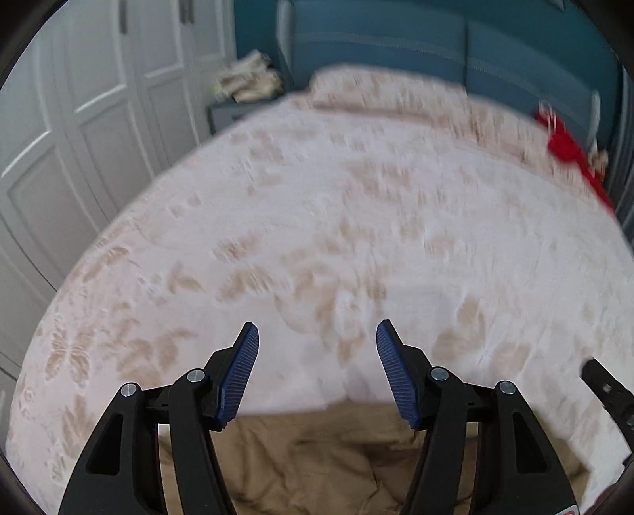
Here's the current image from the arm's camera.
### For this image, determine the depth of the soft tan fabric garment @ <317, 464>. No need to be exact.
14 centimetres

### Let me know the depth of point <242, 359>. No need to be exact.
9 centimetres

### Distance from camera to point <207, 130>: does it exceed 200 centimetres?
no

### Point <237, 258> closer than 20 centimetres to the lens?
no

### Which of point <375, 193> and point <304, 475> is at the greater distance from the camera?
point <375, 193>

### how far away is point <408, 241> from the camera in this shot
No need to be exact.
33 centimetres

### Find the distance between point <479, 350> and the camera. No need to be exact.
22 centimetres

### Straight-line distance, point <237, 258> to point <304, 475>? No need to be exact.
26 centimetres

